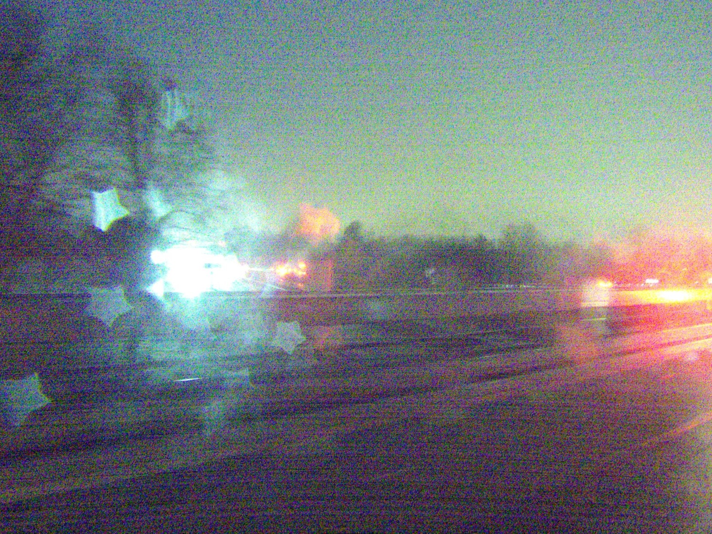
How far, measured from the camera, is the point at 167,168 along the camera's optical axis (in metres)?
20.5

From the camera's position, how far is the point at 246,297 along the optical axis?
3574 mm

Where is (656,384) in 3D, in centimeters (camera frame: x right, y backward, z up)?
(407, -591, -153)

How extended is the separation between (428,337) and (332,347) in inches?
35.0

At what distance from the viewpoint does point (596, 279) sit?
4220mm

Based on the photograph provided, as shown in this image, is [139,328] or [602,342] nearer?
[139,328]

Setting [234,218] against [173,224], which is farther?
[234,218]

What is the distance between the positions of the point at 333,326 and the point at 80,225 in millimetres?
19045

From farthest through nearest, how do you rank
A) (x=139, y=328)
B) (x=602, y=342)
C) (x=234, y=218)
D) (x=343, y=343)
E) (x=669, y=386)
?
(x=234, y=218)
(x=669, y=386)
(x=602, y=342)
(x=343, y=343)
(x=139, y=328)

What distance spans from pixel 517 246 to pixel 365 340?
60.0m

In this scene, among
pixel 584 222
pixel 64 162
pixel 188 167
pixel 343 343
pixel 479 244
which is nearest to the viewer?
pixel 343 343

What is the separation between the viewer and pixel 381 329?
307 cm

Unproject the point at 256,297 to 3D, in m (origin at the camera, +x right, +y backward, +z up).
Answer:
(-0.83, -3.62, -0.24)

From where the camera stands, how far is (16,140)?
15.1 m

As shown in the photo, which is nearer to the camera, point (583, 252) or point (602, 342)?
point (583, 252)

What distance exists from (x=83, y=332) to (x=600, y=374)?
4376mm

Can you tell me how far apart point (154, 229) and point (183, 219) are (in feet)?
6.95

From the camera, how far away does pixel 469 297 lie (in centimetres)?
495

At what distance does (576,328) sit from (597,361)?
1.13ft

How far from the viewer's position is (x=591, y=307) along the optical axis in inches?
168

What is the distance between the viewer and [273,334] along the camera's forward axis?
266cm

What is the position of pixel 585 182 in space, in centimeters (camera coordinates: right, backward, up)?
(225, -429, 79)

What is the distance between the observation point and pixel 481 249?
204 feet
